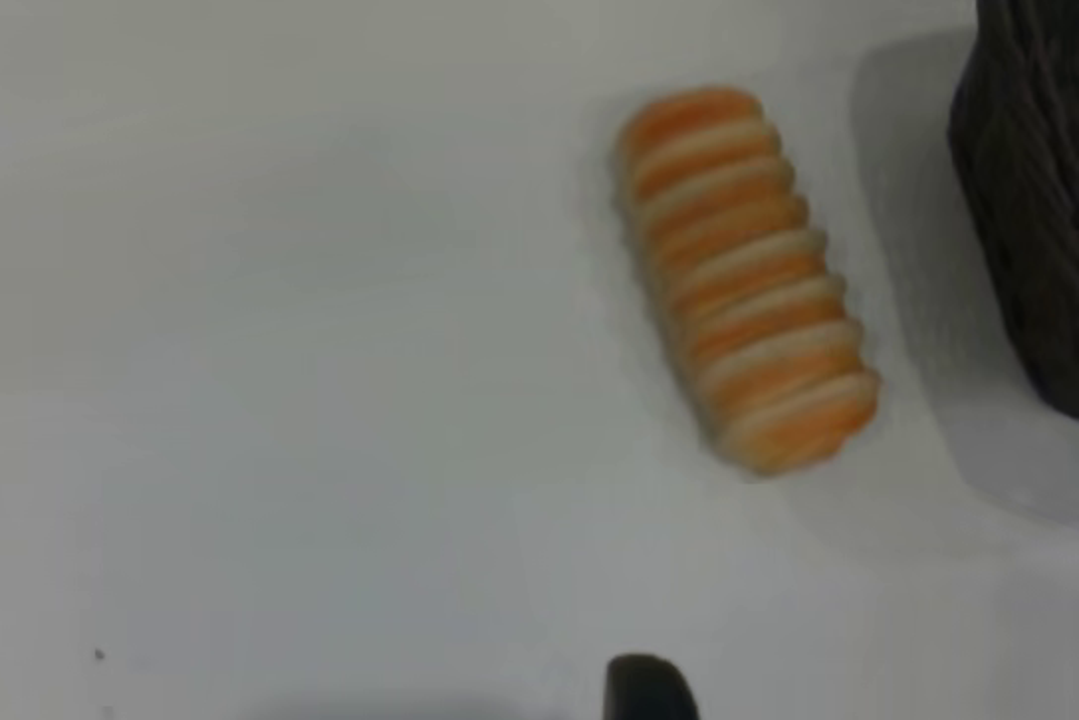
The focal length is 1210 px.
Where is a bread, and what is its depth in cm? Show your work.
Position in the image: (764, 338)
Endpoints: (678, 96), (809, 462)
Size in pixels = sqrt((809 - 678)^2 + (462 - 96)^2) = 389 px
Actual size ≈ 14.4 cm
Depth = focal length * actual size / size in pixels = 1210 * 14.4 / 389 = 44.8 cm
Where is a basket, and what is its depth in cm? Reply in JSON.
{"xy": [1014, 110], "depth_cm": 38.5}
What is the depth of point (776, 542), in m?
0.45
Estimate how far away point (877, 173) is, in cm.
48.3
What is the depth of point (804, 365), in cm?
42.1
